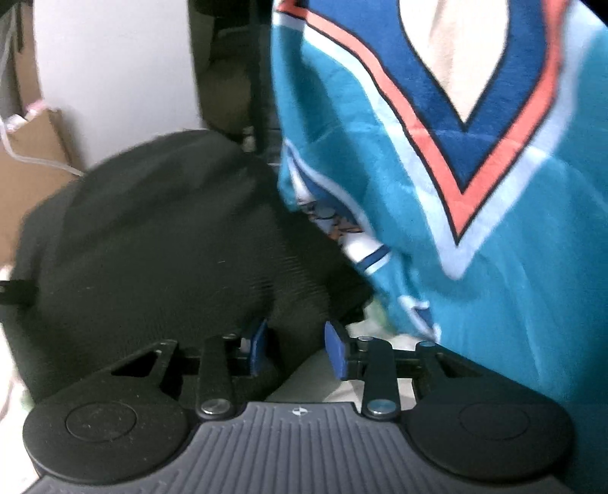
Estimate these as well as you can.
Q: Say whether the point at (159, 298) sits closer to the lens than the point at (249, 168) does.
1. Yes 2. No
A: 1
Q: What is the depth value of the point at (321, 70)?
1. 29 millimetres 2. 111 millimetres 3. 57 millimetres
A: 2
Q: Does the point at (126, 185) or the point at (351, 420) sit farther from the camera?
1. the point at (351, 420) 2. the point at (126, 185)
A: 2
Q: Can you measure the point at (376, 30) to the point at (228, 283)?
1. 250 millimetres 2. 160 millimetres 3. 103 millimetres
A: 2
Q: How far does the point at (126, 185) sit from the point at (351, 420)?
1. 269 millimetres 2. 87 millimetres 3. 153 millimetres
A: 1
